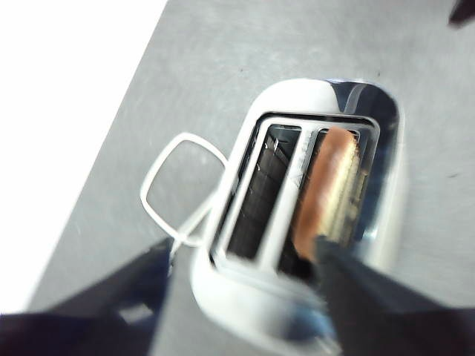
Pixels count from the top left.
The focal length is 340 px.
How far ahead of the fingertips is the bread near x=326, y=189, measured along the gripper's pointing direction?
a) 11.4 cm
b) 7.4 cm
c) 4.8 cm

a

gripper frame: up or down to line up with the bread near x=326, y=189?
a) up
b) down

b

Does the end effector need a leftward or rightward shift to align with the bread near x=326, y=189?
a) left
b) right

b

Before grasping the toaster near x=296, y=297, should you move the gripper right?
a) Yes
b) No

a

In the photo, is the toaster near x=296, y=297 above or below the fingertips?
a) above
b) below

b

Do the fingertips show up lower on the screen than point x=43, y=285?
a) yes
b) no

b

